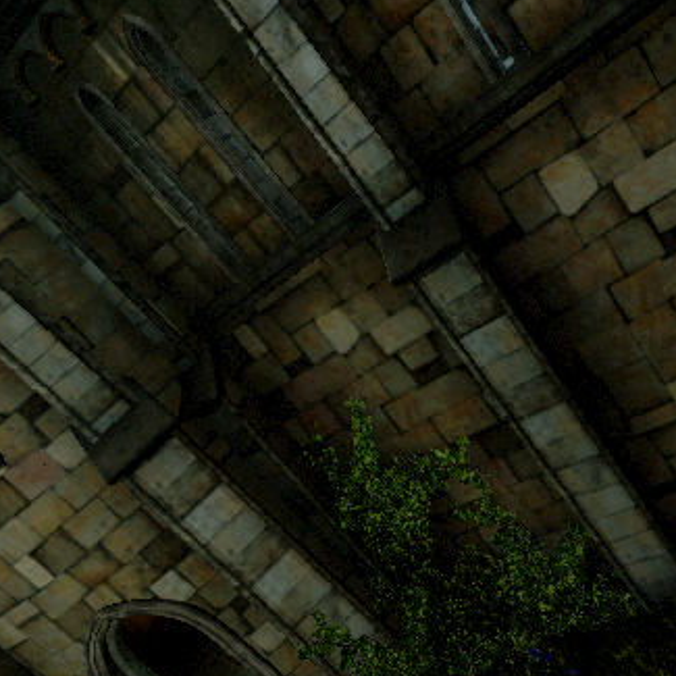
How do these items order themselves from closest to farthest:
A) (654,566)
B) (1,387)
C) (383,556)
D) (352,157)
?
(352,157) < (654,566) < (1,387) < (383,556)

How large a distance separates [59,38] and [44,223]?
191cm

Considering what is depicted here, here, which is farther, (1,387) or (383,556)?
(383,556)

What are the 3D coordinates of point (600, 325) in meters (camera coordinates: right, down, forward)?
(2.74, -0.11, 6.71)

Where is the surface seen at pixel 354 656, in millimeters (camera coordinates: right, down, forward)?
(227, 4102, 8150)

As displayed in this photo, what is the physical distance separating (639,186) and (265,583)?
6.10m

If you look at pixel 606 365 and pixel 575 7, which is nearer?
pixel 575 7

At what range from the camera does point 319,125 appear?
6478mm

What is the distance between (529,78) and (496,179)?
960 millimetres

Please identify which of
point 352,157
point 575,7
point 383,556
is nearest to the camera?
point 575,7

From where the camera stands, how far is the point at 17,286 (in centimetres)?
805

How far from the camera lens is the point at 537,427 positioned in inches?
272

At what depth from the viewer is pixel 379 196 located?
6.64 meters

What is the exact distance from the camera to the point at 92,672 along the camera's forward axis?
878 centimetres

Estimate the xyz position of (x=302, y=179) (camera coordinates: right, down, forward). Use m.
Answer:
(-0.32, -1.60, 7.30)

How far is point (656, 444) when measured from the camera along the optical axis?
7.02 metres

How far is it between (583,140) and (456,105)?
1218 mm

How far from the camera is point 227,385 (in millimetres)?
8569

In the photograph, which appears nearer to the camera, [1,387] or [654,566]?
[654,566]

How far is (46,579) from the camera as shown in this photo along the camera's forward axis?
8487 mm

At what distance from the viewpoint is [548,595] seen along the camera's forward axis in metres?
8.05

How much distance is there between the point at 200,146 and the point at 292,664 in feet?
21.7

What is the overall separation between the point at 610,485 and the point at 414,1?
512 cm
